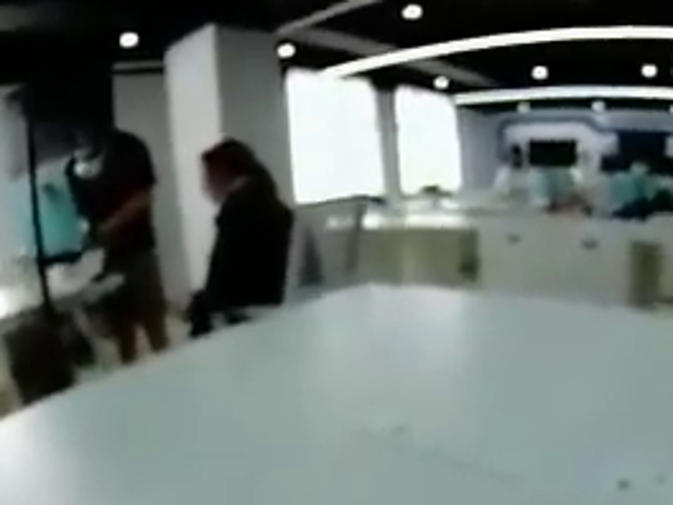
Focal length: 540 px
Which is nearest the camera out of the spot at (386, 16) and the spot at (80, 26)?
the spot at (80, 26)

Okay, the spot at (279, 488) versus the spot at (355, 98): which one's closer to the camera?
the spot at (279, 488)

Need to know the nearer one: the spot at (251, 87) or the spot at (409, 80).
the spot at (251, 87)

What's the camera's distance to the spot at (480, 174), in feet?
about 18.1 ft

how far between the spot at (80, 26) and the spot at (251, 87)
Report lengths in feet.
about 4.5 ft

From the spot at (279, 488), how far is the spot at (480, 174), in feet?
about 17.9 ft

